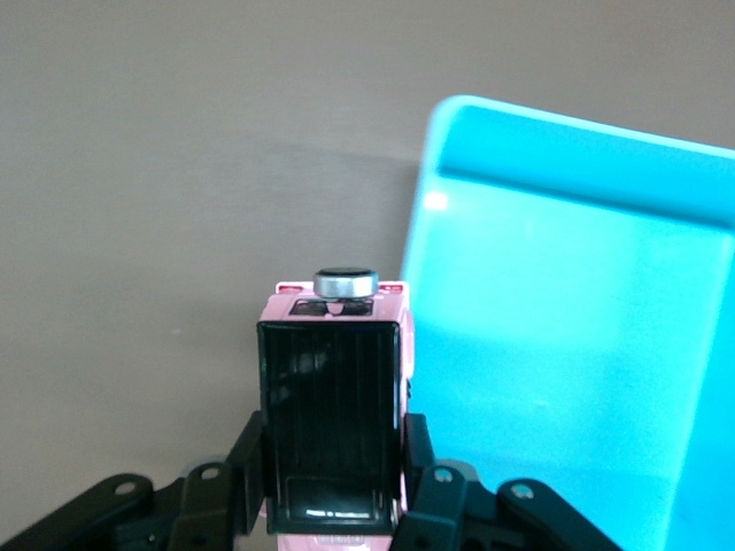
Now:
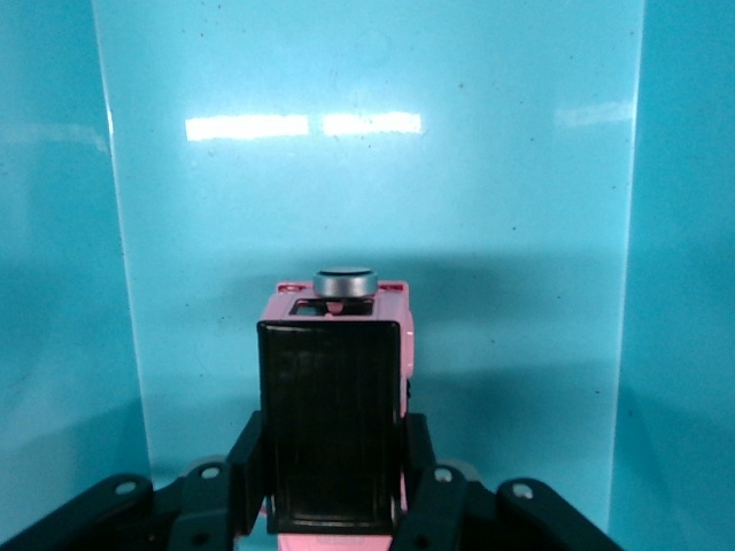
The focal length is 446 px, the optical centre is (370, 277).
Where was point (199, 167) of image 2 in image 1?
[456, 310]
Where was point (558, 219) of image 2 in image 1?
[656, 384]
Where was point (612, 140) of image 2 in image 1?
[695, 345]
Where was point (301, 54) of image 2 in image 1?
[530, 260]
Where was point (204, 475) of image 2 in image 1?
on the gripper
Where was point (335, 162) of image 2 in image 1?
[535, 324]
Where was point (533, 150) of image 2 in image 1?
[649, 341]
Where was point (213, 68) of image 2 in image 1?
[479, 257]
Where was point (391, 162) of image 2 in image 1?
[567, 331]
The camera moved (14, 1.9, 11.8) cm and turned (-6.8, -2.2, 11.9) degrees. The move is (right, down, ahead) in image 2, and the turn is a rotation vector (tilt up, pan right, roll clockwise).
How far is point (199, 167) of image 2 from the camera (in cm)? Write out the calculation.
Same point in image 1: (456, 310)
Lens distortion: small
Without the rotation = (456, 310) rotated by (6.8, 2.2, -11.9) degrees = (473, 237)
Parallax in x = 473 - 199 = 274 px
Pixels from centre = 473 - 370 = 103 px
Depth = (focal length × move right - pixels from centre × move ahead) / parallax = (446 × 14 - 103 × 11.8) / 274 = (6244 - 1215.4) / 274 = 5028.6 / 274 = 18.4 cm
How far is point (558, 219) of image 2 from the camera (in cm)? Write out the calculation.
Same point in image 1: (656, 384)
Lens distortion: small
Without the rotation = (656, 384) rotated by (6.8, 2.2, -11.9) degrees = (687, 268)
Parallax in x = 687 - 558 = 129 px
Pixels from centre = 687 - 370 = 317 px
Depth = (focal length × move right - pixels from centre × move ahead) / parallax = (446 × 14 - 317 × 11.8) / 129 = (6244 - 3740.6) / 129 = 2503.4 / 129 = 19.4 cm
